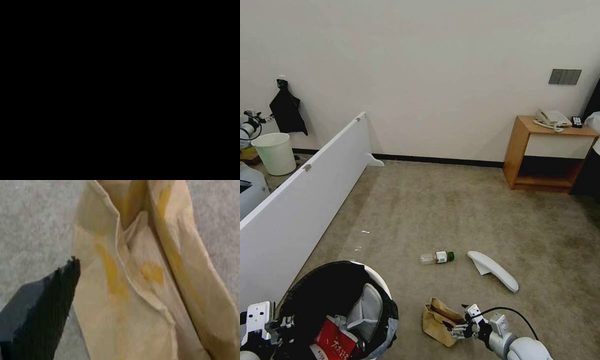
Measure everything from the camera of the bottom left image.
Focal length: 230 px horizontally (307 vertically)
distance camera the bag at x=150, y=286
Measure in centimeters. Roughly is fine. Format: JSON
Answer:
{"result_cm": 19}
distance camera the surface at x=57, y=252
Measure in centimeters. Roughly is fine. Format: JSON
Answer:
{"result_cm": 25}
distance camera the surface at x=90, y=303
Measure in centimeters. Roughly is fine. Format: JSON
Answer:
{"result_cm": 20}
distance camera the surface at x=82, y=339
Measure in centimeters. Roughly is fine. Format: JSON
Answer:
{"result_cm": 20}
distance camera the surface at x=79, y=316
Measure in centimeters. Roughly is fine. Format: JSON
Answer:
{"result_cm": 20}
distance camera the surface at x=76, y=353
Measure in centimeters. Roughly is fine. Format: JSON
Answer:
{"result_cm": 20}
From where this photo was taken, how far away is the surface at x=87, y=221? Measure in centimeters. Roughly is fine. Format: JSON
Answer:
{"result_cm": 19}
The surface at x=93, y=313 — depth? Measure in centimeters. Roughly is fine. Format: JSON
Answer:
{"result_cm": 19}
